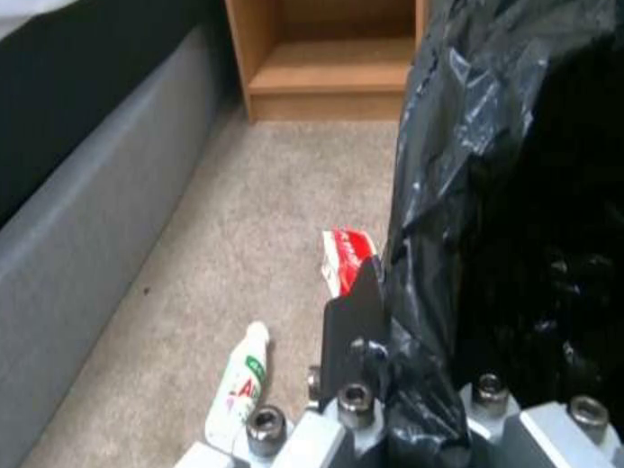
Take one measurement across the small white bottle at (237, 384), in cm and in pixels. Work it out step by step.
Real span ≈ 4.7 cm
Edge pixels: (222, 379), (260, 394)
Span in the image = sqrt((260 - 222)^2 + (394 - 379)^2) = 41 px
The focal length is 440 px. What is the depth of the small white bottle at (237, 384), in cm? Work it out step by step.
Depth = focal length * real span / span in the image = 440 * 4.7 / 41 = 50.4 cm
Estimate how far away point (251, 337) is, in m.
0.563
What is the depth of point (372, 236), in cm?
71.6
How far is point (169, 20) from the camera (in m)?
0.742
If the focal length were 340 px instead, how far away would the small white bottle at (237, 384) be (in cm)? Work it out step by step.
Depth = focal length * real span / span in the image = 340 * 4.7 / 41 = 39.0 cm
